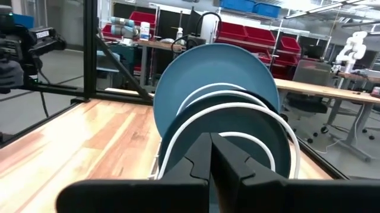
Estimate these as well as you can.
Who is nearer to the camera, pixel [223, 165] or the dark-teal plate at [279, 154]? Pixel [223, 165].
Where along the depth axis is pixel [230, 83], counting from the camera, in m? The camera is 0.397m from pixel [230, 83].
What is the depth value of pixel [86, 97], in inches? Roughly 28.3in from the viewpoint.
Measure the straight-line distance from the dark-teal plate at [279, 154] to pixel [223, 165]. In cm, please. Around 24.5cm, point to point.
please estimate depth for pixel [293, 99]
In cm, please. About 256.3cm.
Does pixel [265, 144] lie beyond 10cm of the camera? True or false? True
